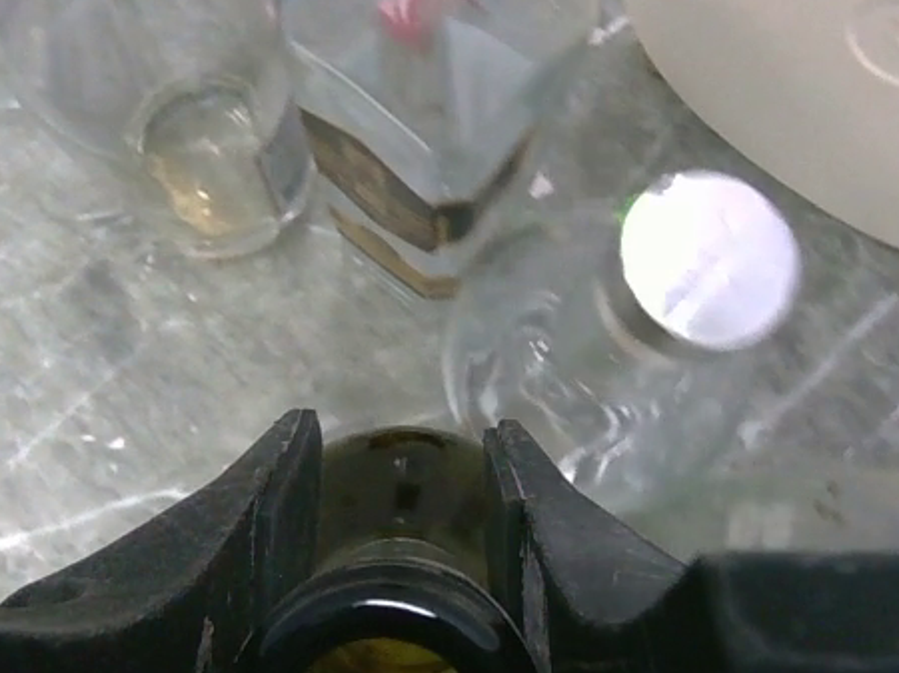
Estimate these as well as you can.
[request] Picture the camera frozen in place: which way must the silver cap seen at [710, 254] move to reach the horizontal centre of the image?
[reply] Left
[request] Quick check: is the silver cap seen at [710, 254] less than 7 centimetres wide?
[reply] Yes
